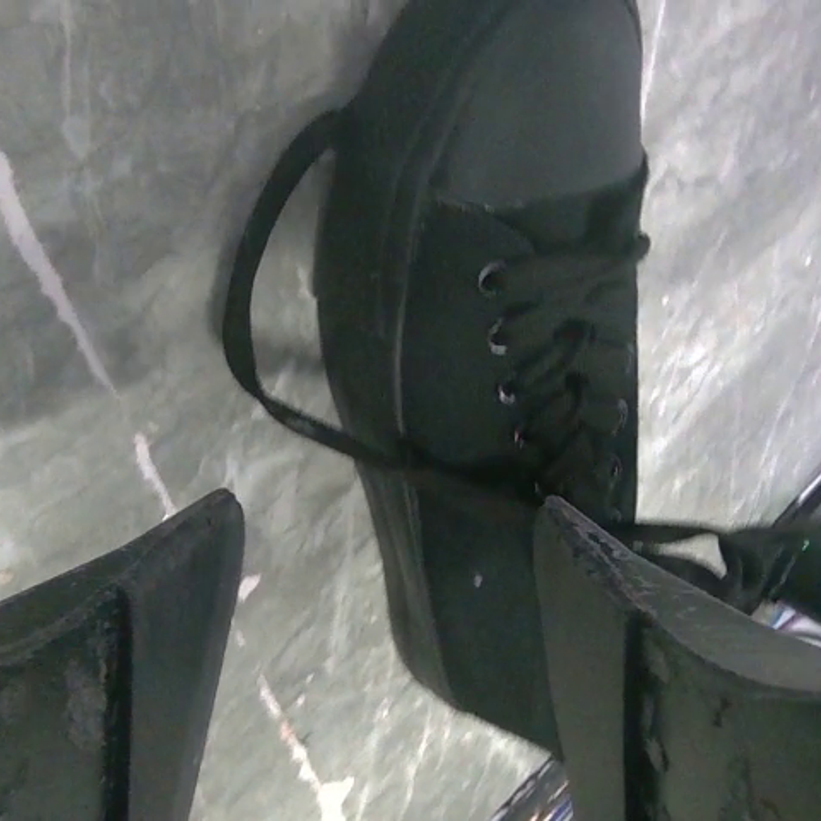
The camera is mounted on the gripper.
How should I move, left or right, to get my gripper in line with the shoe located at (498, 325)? right
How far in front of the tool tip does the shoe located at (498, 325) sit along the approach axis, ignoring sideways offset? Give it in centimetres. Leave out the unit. 4.7
